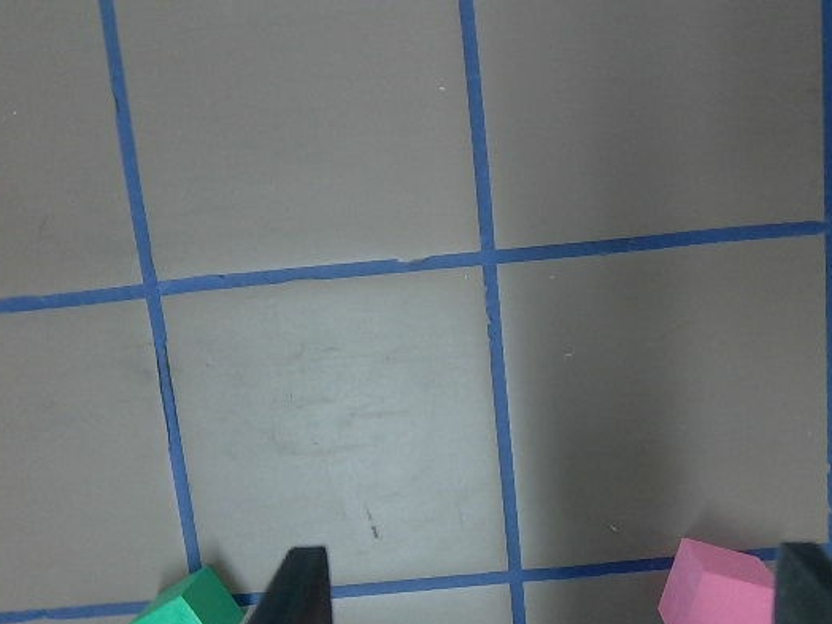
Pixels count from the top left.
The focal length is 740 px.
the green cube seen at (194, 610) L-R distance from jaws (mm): left 229
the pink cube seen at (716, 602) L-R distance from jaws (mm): right 126
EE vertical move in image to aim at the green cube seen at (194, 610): down
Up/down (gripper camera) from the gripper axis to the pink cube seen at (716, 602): down
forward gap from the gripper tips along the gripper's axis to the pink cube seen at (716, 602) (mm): 306
